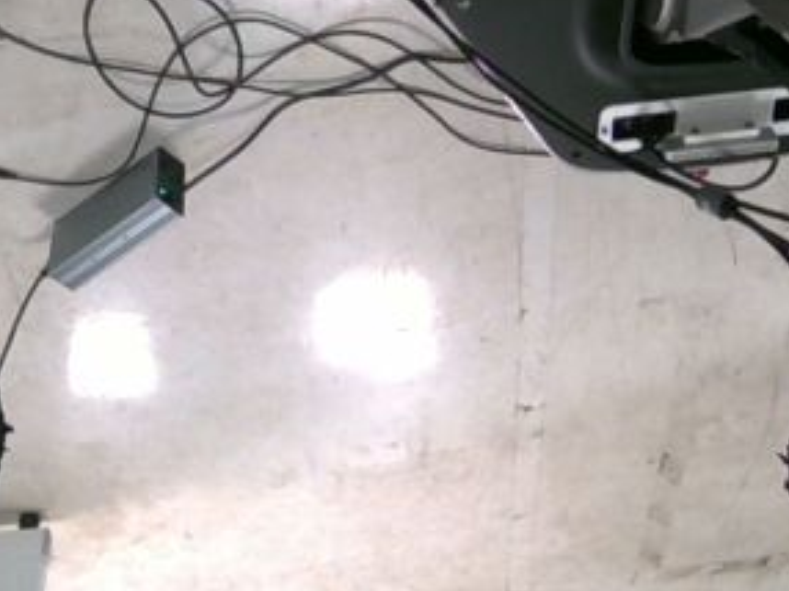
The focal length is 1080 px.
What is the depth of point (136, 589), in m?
2.266
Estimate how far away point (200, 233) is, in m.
1.557
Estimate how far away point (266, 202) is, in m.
1.519
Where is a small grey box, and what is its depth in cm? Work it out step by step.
Pixel: (131, 208)
Opposite edges: (46, 268), (182, 173)
Size in pixels = √((182 − 46)² + (268 − 173)²) = 166 px
Actual size ≈ 22.7 cm
Depth = focal length × actual size / size in pixels = 1080 × 22.7 / 166 = 147.7 cm
